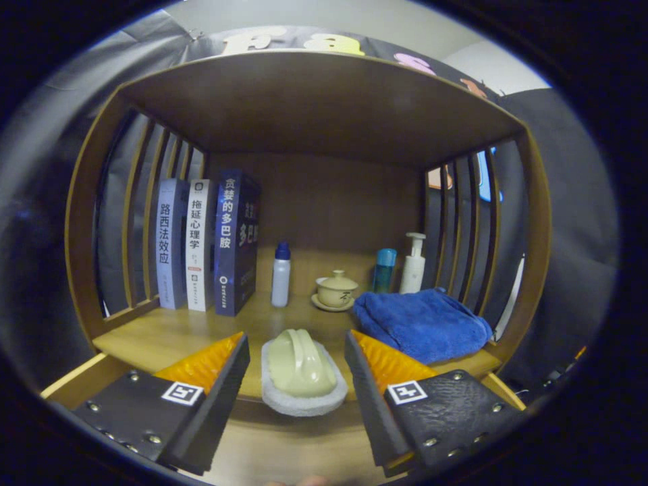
<question>Checking: how far is the blue cap at pixel (283, 251) from my camera right now? No need to be exact.</question>
<answer>approx. 15 inches</answer>
<question>Please report the distance between the lens and the teal bottle at pixel (384, 270). No need to be exact.</question>
<answer>approx. 17 inches</answer>
<question>How far do you reckon the teal bottle at pixel (384, 270) is from the wooden countertop at pixel (181, 337)? No need to be exact.</question>
<answer>approx. 15 inches</answer>
<question>Give me the depth of the wooden countertop at pixel (181, 337). No need to be exact.</question>
<answer>approx. 8 inches</answer>
<question>how far apart the lidded tea bowl at pixel (336, 289) and the blue cap at pixel (283, 251)
No need to be exact.</question>
<answer>approx. 5 inches</answer>
<question>is the pump bottle at pixel (413, 264) behind the folded blue towel at pixel (421, 323) depth-wise
Write 1 for yes and 0 for no.</question>
<answer>1</answer>
<question>What depth would a depth sensor at the camera report for the lidded tea bowl at pixel (336, 289)? No need to be exact.</question>
<answer>approx. 15 inches</answer>
<question>Give me the depth of the point at (328, 213). No need to be exact.</question>
<answer>approx. 19 inches</answer>
